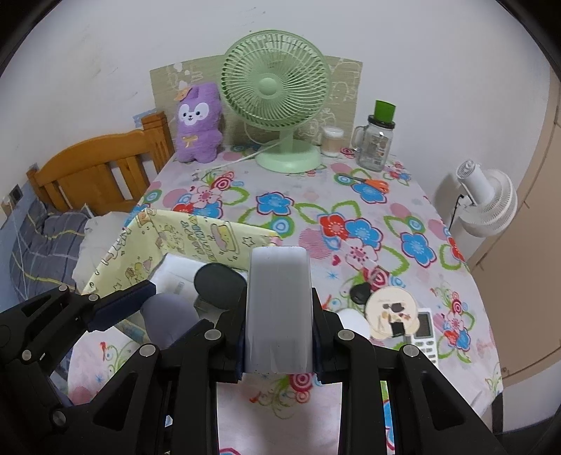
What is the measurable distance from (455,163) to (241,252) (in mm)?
871

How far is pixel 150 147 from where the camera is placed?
1.773 feet

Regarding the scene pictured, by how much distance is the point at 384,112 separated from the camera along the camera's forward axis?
40.0 centimetres

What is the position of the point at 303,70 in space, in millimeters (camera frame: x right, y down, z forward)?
(42, -291, 286)

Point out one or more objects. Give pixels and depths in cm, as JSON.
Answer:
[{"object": "small black disc", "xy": [361, 292], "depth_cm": 28.4}, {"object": "green fan", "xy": [277, 95], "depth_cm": 32.1}, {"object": "jar", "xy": [377, 144], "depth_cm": 45.9}, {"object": "white rectangular block", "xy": [277, 308], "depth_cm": 8.4}, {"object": "round cream disc", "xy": [393, 315], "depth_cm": 24.1}, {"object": "flowered tablecloth", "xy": [351, 217], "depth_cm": 39.1}]

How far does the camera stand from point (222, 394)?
19.5 cm

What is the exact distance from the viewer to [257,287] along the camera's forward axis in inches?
3.52

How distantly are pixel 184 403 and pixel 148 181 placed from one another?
81.4 centimetres

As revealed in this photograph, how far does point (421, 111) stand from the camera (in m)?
0.482

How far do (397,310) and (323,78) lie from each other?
0.389m

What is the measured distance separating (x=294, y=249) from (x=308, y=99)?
0.352 meters

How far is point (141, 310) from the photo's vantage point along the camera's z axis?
0.119 metres

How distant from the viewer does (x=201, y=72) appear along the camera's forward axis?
16.81 inches

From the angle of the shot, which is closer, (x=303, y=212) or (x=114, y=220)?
(x=303, y=212)

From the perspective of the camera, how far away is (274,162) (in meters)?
0.490

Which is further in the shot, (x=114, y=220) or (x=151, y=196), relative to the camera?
(x=114, y=220)

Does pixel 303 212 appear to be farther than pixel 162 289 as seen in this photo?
Yes

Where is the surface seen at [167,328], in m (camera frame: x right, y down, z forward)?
(-0.069, 0.055, 0.113)
